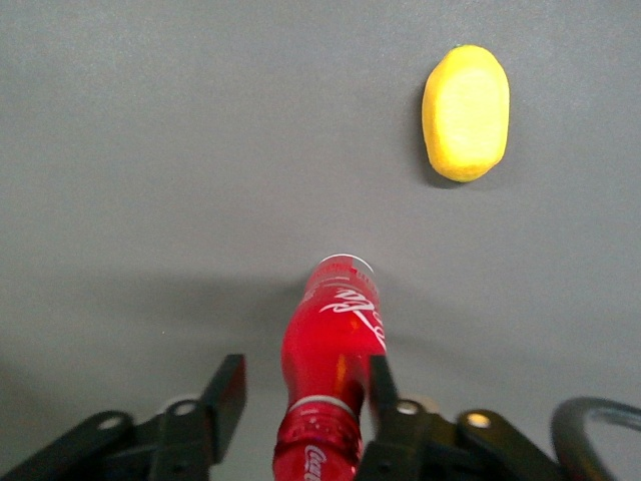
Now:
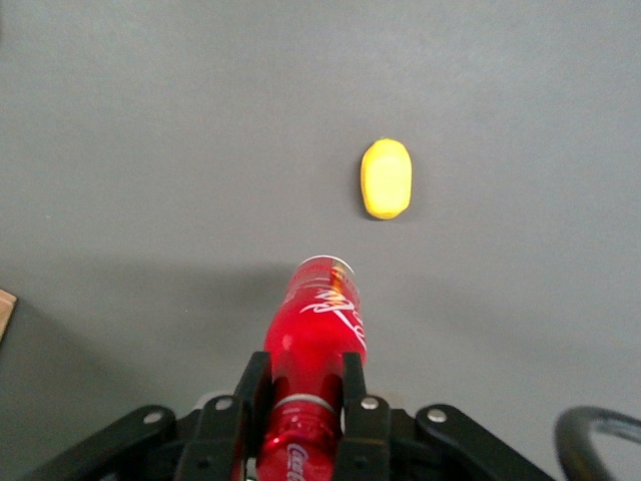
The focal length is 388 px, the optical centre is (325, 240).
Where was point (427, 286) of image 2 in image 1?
[532, 290]
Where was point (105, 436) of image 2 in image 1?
on the gripper
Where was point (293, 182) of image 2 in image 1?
[316, 131]
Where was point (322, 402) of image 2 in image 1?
moved
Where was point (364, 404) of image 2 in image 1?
on the gripper
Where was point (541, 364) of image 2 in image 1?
out of view
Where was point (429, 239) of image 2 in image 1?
[535, 215]
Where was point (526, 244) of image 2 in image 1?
out of view
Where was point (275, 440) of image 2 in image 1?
moved
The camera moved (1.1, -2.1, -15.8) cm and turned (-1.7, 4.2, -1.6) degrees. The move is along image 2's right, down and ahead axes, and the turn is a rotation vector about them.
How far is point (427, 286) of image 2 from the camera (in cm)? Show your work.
Same point in image 1: (532, 290)
Lens distortion: small
Corrected for the turn = (532, 290) rotated by (1.7, -4.2, 1.6) degrees = (495, 282)
Shift in x = 495 - 427 = 68 px
Pixels from centre = 495 - 325 = 170 px
Depth = (focal length * move right - pixels from centre * move ahead) / shift = (388 * 1.1 - 170 * (-15.8)) / 68 = (426.8 - (-2686)) / 68 = 3112.8 / 68 = 45.8 cm
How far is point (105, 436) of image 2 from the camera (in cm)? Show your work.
Same point in image 1: it moves with the camera, so can't triangulate
Estimated depth ≈ 9.4 cm
